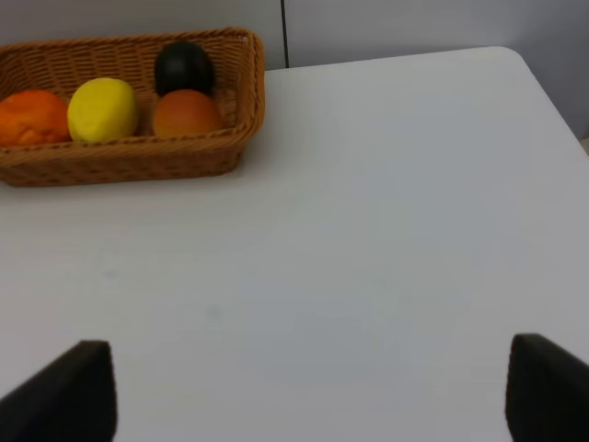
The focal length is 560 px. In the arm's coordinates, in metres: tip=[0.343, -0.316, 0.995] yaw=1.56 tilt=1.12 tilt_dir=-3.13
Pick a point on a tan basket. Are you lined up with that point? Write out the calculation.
Tan basket: pixel (129, 157)
Where the gripper would land if lowered straight down: below the picture
Gap right in the picture ≈ -0.145 m
Gap up in the picture ≈ 0.310 m
Picture right, in the arm's axes = (cos(yaw), sin(yaw)) = (cos(1.56), sin(1.56)) = (0.011, 1.000)
Picture up, in the arm's axes = (-sin(yaw), cos(yaw)) = (-1.000, 0.011)
Move = gap right × picture right + gap up × picture up = -0.145 × (0.011, 1.000) + 0.310 × (-1.000, 0.011) = (-0.312, -0.142) m
New position = tip + move = (0.343, -0.316) + (-0.312, -0.142) = (0.031, -0.458) m
Length of the move = √((-0.312)² + (-0.142)²) = 0.343 m
Lined up (within 0.02 m)? 0.343 ≥ 0.02, so no
